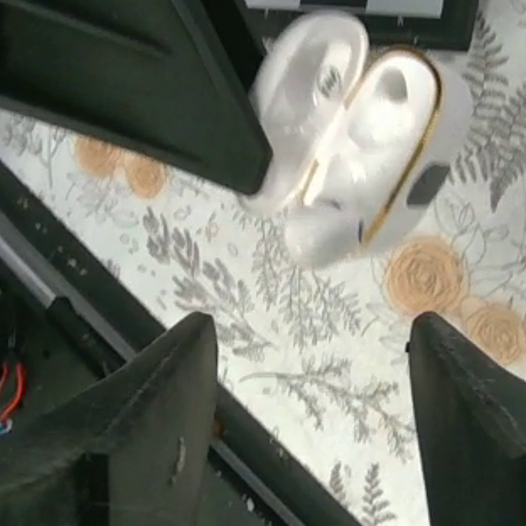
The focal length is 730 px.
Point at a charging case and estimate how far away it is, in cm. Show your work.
Position in the image: (364, 113)
Edge pixels: (288, 248), (393, 48)
Size in the image = sqrt((393 - 288)^2 + (248 - 48)^2) = 226 px
Actual size ≈ 5.2 cm
Depth = focal length * actual size / size in the image = 730 * 5.2 / 226 = 16.8 cm
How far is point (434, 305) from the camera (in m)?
0.336
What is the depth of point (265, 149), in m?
0.165
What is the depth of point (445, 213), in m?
0.334
